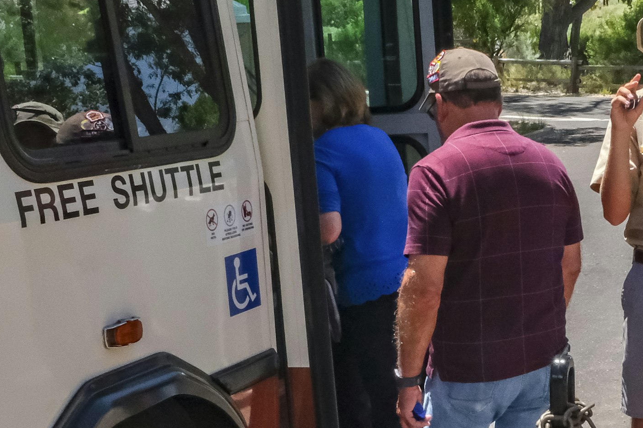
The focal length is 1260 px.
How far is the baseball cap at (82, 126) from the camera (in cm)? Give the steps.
Endpoints: (56, 135), (114, 126)
Physical span ~ 14.9 cm
Apparent span = sqrt((114 - 56)**2 + (135 - 126)**2) = 59 px
Depth = focal length * physical span / apparent span = 1260 * 14.9 / 59 = 318.2 cm
